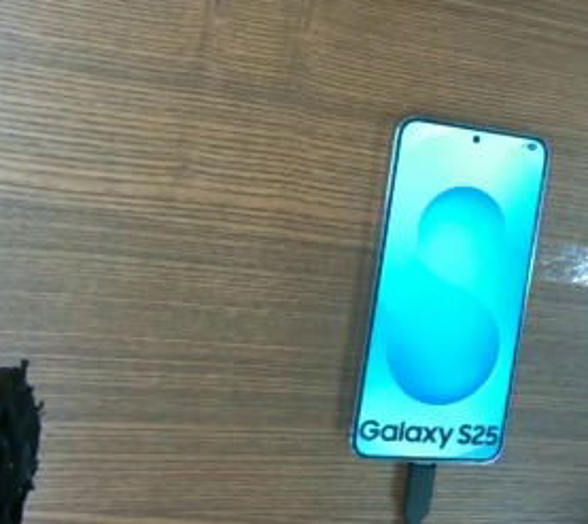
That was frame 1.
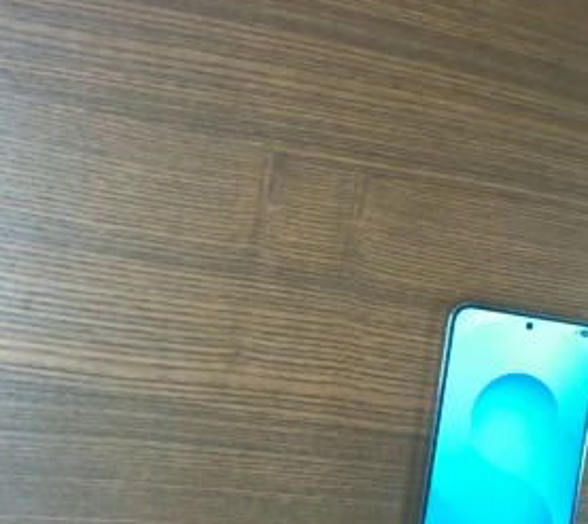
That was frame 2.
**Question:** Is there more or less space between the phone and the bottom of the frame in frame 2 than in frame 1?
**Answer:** Less.

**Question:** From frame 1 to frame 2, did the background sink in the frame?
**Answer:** Yes.

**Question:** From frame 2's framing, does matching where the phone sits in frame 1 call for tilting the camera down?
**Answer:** Yes.

